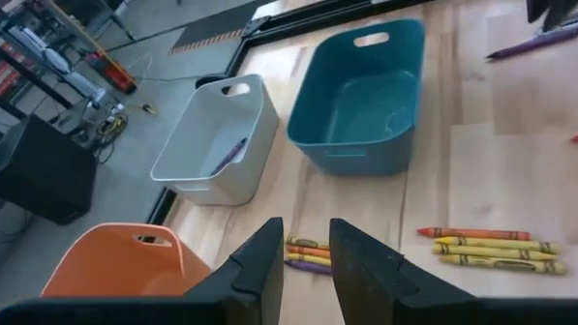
(1) Give the horizontal offset in the image from the fingertips to the yellow crayon near <545, 247>. (Unit: centimetres)
Solution: right 21.4
(2) Determine if the end effector, advanced 8 cm along its pointing direction, would still be short of the yellow crayon near <545, 247>.
Solution: Yes
(3) Estimate the left/right move needed to align the gripper with the teal bin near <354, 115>. (Unit: centimetres)
Solution: right 9.7
(4) How far in the gripper's pointing direction does the teal bin lie beyond the fingertips? (Unit: centimetres) Digits only.
Solution: 35.3
(5) how far forward along the tool axis is the purple crayon near <307, 266> relative to the finger tips
(Unit: centimetres) Digits only.
Solution: 19.6
(6) Per the end effector's camera, does it need to go up or down to point at the purple crayon near <307, 266>?
Solution: down
